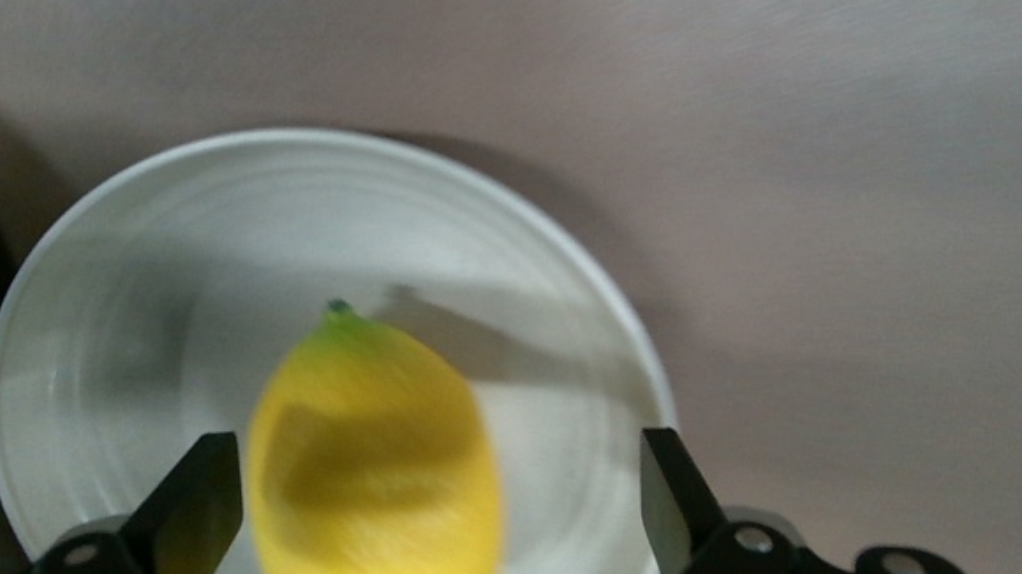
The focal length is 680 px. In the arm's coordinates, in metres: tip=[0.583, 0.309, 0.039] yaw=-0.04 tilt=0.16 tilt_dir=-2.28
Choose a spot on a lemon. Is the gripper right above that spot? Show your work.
Lemon: at (374, 497)
Spot straight below the gripper: (442, 439)
Error right in the image ≈ -0.013 m
Error up in the image ≈ -0.005 m
Image right, in the arm's axes = (cos(yaw), sin(yaw)) = (cos(-0.04), sin(-0.04)) = (0.999, -0.040)
Image up, in the arm's axes = (-sin(yaw), cos(yaw)) = (0.040, 0.999)
Move = error right × image right + error up × image up = -0.013 × (0.999, -0.040) + (-0.005) × (0.040, 0.999) = (-0.013, -0.004) m
New position = tip + move = (0.583, 0.309) + (-0.013, -0.004) = (0.570, 0.305) m
Distance to move = √((-0.013)² + (-0.004)²) = 0.014 m
Lined up (within 0.02 m)? 0.014 < 0.02, so yes
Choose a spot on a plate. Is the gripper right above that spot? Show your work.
Plate: at (148, 321)
Spot straight below the gripper: (442, 439)
Error right in the image ≈ -0.091 m
Error up in the image ≈ 0.014 m
Image right, in the arm's axes = (cos(yaw), sin(yaw)) = (cos(-0.04), sin(-0.04)) = (0.999, -0.040)
Image up, in the arm's axes = (-sin(yaw), cos(yaw)) = (0.040, 0.999)
Move = error right × image right + error up × image up = -0.091 × (0.999, -0.040) + 0.014 × (0.040, 0.999) = (-0.090, 0.018) m
New position = tip + move = (0.583, 0.309) + (-0.090, 0.018) = (0.493, 0.327) m
Distance to move = √((-0.090)² + 0.018²) = 0.092 m
Lined up (within 0.02 m)? 0.092 ≥ 0.02, so no
